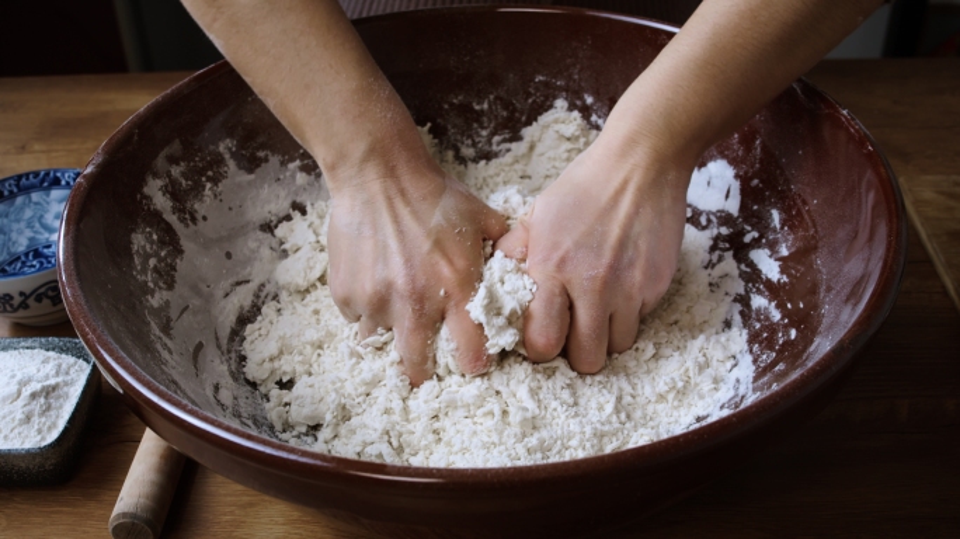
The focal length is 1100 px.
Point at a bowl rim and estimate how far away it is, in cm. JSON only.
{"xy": [465, 476], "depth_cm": 49.2}
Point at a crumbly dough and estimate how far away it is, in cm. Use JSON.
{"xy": [514, 392], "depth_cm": 65.5}
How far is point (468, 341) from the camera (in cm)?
65.3
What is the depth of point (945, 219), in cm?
83.4
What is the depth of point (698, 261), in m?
0.754
